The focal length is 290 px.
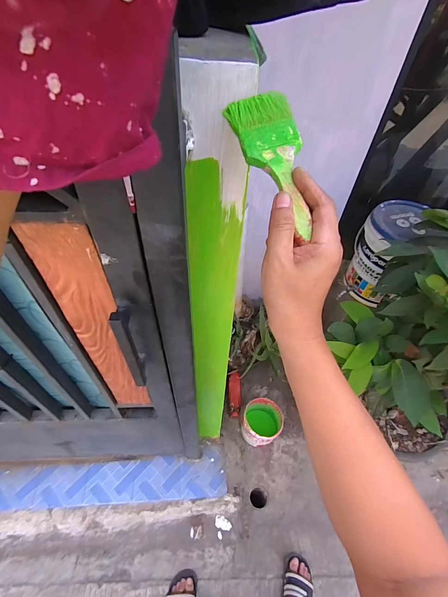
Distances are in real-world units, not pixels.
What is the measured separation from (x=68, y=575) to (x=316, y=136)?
191.3 cm

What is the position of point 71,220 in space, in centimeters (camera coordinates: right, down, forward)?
(-19.2, -9.8, 36.5)

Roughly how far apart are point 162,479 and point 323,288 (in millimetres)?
1341

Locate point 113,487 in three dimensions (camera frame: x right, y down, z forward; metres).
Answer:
(-0.474, 0.809, 1.248)

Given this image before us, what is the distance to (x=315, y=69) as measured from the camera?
3.093 ft

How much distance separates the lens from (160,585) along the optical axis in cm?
108.9

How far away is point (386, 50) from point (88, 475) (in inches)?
77.15

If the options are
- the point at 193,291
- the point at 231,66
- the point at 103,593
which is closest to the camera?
the point at 231,66

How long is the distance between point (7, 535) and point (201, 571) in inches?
31.43

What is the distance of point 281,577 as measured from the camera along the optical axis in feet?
3.556

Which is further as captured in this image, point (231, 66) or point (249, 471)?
point (249, 471)

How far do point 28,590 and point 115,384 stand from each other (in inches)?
40.47

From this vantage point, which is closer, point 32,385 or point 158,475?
point 32,385

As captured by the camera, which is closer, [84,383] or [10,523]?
[84,383]

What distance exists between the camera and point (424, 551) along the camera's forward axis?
0.790ft

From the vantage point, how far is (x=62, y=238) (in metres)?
0.393

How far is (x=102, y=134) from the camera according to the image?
115mm

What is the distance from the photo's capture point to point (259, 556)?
3.771 ft

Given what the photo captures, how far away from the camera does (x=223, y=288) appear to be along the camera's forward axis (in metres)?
0.588

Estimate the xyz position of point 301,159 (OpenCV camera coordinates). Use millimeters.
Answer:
(300, -539, 1134)

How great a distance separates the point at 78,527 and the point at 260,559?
29.51 inches

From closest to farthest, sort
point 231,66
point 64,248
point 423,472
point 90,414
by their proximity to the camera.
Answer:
1. point 231,66
2. point 64,248
3. point 90,414
4. point 423,472

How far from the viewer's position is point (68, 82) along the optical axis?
0.331 ft
